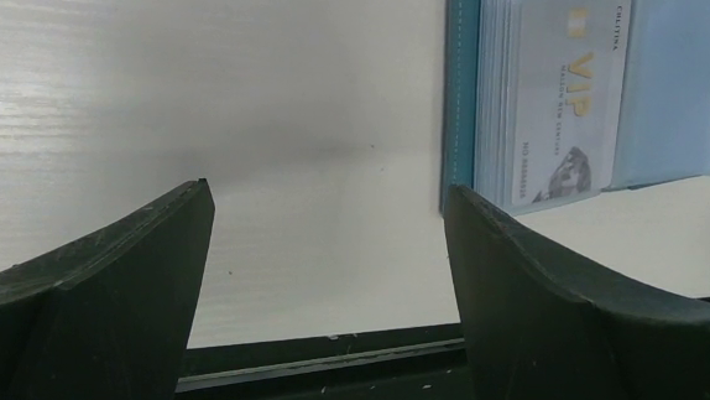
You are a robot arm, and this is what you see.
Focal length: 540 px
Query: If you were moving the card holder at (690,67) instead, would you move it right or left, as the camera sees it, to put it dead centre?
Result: left
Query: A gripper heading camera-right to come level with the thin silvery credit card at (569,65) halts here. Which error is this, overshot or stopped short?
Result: stopped short
